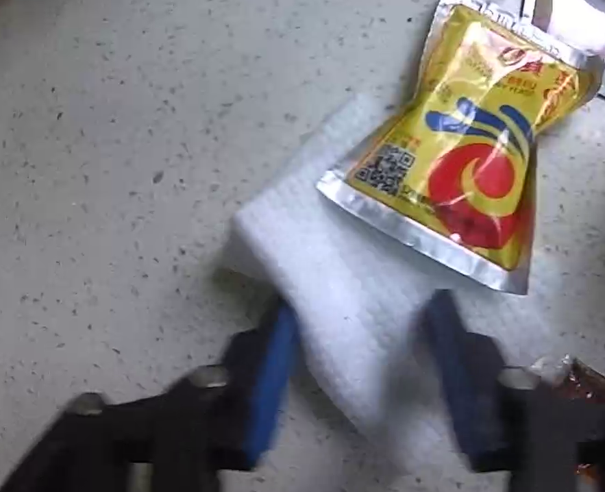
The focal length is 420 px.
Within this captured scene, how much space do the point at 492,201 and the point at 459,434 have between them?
68mm

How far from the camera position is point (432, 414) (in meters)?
0.117

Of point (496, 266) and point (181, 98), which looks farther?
point (181, 98)

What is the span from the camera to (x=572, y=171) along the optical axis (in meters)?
0.119

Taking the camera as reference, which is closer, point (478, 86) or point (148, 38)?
point (478, 86)

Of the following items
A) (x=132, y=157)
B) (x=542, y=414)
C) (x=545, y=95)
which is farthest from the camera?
(x=132, y=157)

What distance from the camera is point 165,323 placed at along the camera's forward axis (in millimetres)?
128

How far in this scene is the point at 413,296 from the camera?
120 millimetres

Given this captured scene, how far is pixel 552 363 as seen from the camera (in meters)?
0.114

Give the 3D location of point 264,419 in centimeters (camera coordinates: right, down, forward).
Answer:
(-0.8, 3.5, 7.9)

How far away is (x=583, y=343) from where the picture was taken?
0.114 meters

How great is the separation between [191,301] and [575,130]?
143 millimetres

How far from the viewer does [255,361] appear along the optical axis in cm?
9.1

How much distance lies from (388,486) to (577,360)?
0.074m

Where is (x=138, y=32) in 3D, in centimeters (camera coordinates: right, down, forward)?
(-6.6, -7.9, 13.7)

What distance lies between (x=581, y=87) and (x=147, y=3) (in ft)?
0.549

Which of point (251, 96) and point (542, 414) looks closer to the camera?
point (542, 414)

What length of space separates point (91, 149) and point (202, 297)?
2.66 inches

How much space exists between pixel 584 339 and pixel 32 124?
219 mm

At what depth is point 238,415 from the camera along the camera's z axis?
7.6 centimetres

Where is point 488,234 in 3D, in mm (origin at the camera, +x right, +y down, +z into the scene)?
(54, -3, 112)

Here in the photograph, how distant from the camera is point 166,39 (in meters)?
0.135

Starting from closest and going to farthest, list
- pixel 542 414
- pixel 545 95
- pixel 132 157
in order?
1. pixel 542 414
2. pixel 545 95
3. pixel 132 157
